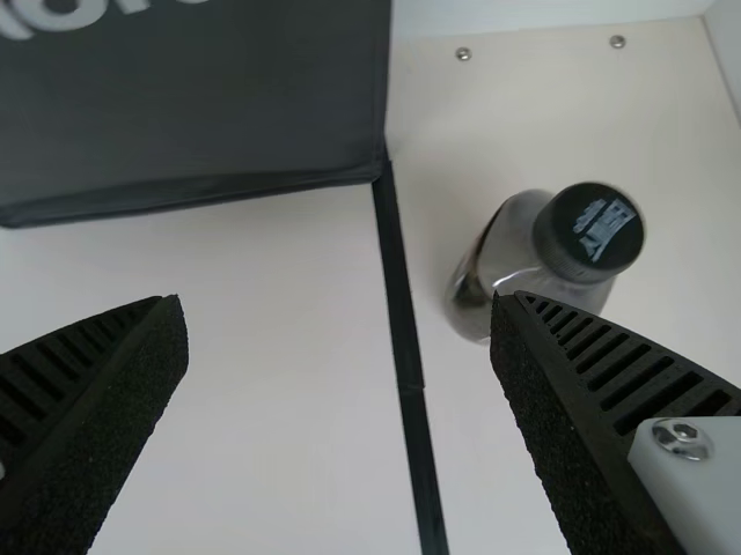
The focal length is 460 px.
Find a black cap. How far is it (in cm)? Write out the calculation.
Location: (587, 231)
Opposite edges: (552, 271), (627, 196)
Apparent span = √((627 − 552)² + (271 − 196)²) = 106 px
True span ≈ 4.1 cm
Depth = focal length × true span / apparent span = 460 × 4.1 / 106 = 17.8 cm
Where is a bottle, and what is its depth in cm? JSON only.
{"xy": [559, 248], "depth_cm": 17.8}
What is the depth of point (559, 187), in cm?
36.3
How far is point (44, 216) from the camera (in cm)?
33.1
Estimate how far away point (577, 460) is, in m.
0.070
